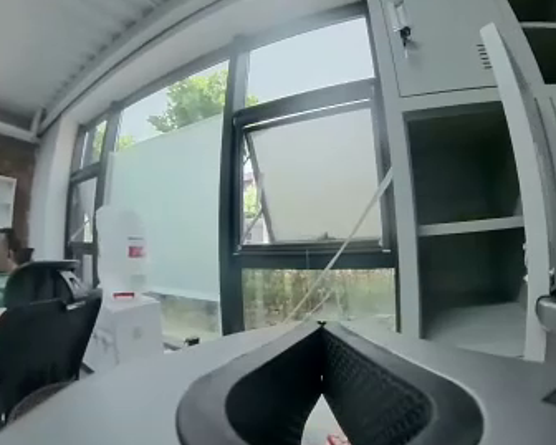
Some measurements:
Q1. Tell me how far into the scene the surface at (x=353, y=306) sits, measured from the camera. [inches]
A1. Around 50.0 inches

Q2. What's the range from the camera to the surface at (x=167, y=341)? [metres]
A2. Around 1.749 metres

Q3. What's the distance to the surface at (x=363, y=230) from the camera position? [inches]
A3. Around 46.9 inches

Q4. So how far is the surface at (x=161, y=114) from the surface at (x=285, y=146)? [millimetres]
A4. Around 1330 millimetres

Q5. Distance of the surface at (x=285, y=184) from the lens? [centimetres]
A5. Around 148.0 centimetres

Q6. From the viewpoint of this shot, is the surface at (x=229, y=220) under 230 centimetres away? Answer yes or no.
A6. Yes

